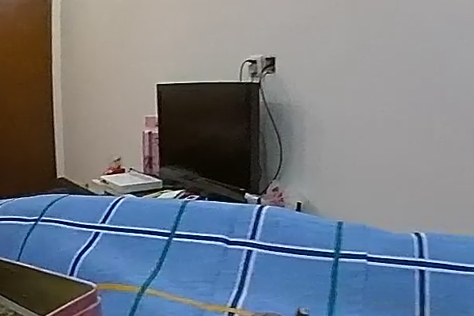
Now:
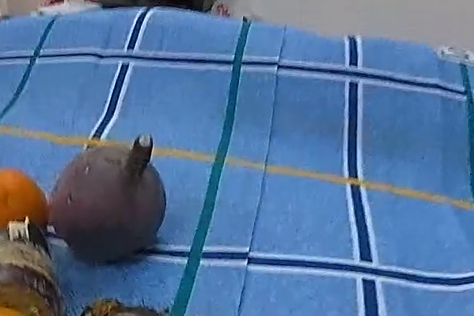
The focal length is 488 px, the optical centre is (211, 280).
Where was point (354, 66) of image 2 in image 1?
[422, 257]
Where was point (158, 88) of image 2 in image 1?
[277, 272]
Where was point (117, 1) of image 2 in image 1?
[176, 177]
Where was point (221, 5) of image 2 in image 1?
[275, 188]
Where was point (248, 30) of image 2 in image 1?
[341, 229]
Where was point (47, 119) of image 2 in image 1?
[190, 289]
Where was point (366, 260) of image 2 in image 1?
out of view
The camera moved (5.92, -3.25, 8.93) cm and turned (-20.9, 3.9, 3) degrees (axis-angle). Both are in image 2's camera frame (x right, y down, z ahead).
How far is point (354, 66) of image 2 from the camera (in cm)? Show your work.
Same point in image 1: (422, 257)
Lens distortion: too large to triangulate
Depth ≈ 27.7 cm
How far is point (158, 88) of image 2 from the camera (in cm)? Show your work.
Same point in image 1: (277, 272)
Lens distortion: too large to triangulate
Depth ≈ 29.9 cm
